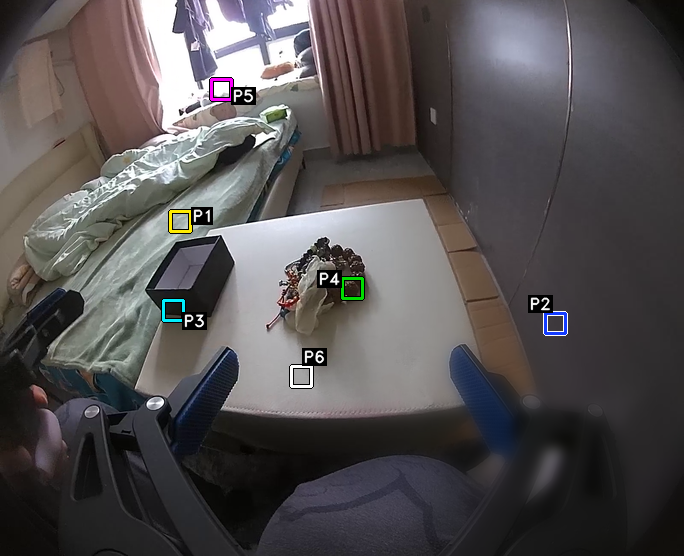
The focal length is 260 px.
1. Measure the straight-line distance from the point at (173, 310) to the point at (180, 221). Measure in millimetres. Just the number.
358
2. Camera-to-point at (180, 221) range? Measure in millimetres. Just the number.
590
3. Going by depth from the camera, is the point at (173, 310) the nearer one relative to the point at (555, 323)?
yes
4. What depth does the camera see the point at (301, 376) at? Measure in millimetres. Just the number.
262
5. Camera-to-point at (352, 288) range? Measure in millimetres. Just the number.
326
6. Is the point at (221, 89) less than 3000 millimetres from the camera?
yes
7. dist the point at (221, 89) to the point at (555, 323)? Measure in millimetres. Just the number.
2936
